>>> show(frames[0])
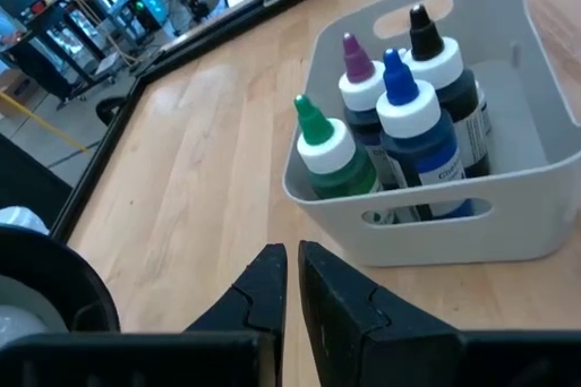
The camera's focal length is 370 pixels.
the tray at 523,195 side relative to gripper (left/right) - Right.
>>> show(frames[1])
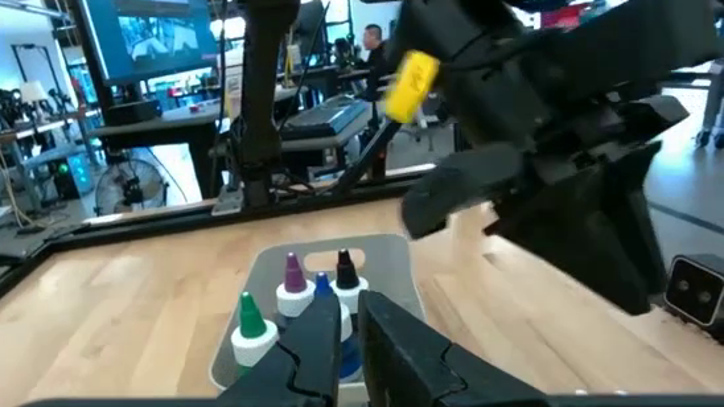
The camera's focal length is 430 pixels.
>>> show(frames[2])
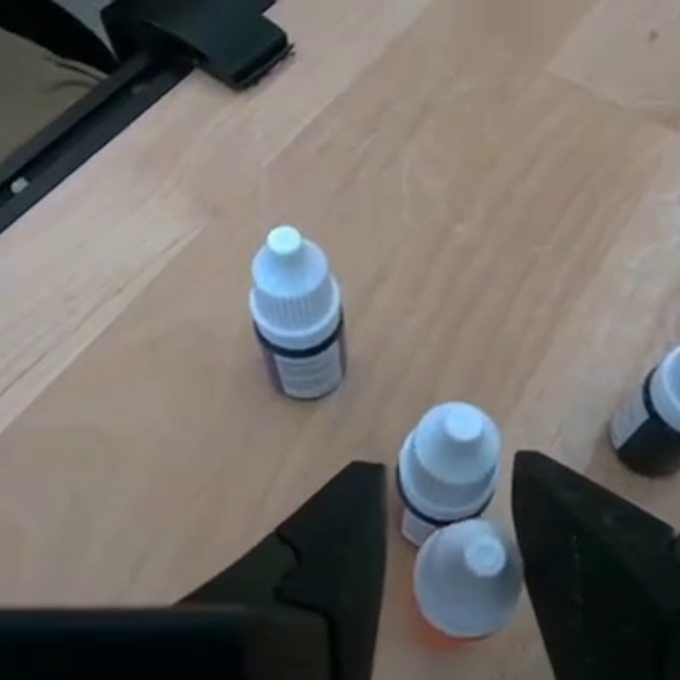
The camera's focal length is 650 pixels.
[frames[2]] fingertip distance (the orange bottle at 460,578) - 0.02 m.
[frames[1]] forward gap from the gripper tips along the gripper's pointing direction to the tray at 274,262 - 0.27 m.
